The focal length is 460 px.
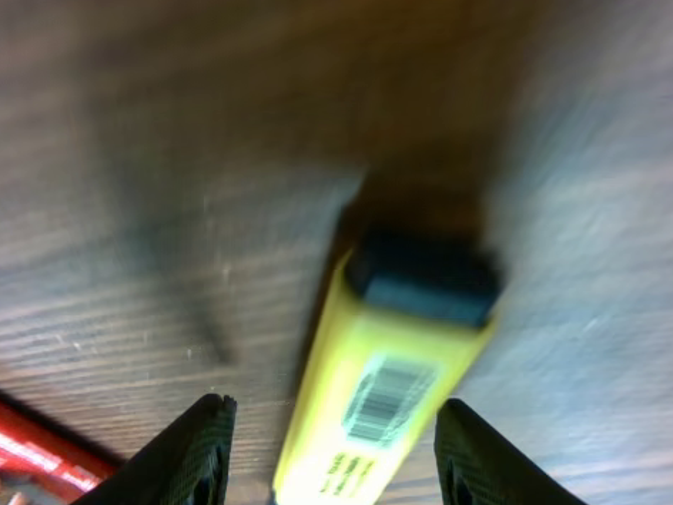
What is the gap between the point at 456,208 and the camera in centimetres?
7.2

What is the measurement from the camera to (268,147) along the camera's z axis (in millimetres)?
68

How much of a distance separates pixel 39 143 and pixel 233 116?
32 millimetres

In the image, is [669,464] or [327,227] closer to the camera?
[327,227]

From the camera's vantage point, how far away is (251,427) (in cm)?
12.0

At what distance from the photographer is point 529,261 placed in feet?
0.252

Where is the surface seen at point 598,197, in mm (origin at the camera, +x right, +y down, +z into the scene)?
(39, -8, 68)

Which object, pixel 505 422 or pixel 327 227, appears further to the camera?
pixel 505 422

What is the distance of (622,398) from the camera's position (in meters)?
0.098

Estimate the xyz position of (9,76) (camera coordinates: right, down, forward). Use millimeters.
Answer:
(-46, -25, 65)

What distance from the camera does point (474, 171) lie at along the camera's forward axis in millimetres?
67

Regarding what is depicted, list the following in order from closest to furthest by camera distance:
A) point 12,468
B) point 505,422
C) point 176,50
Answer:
point 176,50
point 505,422
point 12,468

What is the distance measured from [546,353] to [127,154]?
0.084m

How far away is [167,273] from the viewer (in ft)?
0.285

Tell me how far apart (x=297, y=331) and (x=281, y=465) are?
0.141ft

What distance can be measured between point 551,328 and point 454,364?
0.078ft

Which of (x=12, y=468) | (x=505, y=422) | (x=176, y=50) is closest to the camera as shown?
(x=176, y=50)

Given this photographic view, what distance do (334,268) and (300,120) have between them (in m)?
0.028

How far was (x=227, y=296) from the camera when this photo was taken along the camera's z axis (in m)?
0.089

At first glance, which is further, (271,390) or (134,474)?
(271,390)

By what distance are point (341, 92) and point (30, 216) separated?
60 millimetres

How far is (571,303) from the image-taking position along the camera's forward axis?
0.268ft

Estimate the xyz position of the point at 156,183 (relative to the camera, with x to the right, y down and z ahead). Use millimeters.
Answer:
(-29, -11, 74)
